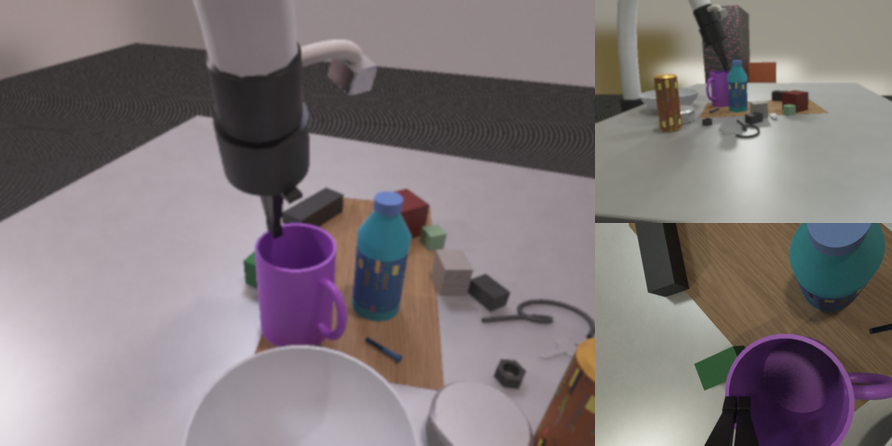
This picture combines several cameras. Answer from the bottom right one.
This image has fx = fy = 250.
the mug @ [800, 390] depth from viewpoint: 27 cm
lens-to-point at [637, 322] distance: 34 cm
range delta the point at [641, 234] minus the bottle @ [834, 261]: 16 cm
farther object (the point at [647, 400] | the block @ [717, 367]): the point at [647, 400]
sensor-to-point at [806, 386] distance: 27 cm
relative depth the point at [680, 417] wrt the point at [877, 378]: 11 cm
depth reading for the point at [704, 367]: 27 cm
